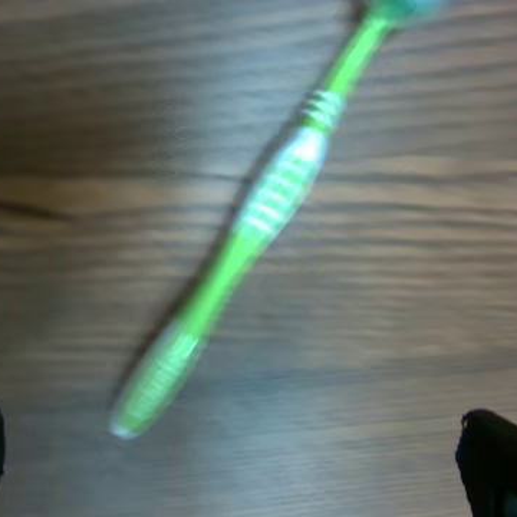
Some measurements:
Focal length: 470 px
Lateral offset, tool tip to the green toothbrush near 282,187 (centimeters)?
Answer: right: 1.5 centimeters
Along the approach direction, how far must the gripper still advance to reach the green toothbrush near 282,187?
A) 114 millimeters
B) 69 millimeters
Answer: B
